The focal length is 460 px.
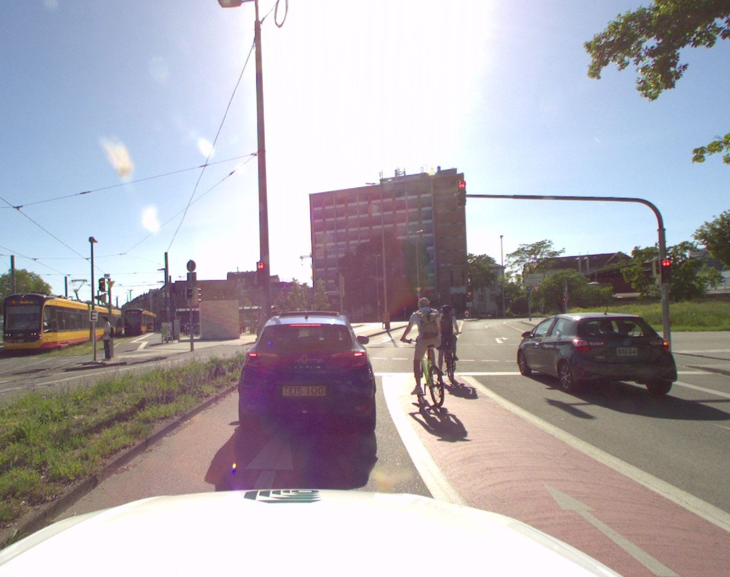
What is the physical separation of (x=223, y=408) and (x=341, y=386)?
2696mm

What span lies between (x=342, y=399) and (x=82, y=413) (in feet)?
12.0

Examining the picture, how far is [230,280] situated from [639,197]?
194 ft

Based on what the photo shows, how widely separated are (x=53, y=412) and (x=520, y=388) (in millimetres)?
8474

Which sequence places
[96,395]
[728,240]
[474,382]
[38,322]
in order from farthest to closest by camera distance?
1. [728,240]
2. [38,322]
3. [474,382]
4. [96,395]

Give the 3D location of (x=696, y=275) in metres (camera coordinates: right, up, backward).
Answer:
(51.28, 1.66, -86.06)

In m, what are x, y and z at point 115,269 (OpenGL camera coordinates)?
(-11.05, 0.87, -18.53)

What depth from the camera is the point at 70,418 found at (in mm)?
5408

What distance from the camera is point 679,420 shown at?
23.5ft

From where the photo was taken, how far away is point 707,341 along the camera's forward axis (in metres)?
20.6

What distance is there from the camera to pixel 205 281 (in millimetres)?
67113

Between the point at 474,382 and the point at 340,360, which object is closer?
the point at 340,360

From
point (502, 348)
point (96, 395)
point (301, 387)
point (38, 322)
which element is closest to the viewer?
point (301, 387)

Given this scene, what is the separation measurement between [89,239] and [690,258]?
95625 mm

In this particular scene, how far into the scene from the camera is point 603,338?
9251 millimetres

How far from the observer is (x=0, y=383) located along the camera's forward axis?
1081 centimetres

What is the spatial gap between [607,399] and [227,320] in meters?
27.1

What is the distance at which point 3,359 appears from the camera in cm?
1920

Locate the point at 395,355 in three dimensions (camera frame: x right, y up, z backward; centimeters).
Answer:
(90, -241, -1706)

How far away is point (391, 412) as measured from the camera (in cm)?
721

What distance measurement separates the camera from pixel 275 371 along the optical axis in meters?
5.51

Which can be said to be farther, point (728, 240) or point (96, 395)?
point (728, 240)

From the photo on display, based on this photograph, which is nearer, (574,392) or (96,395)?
(96,395)
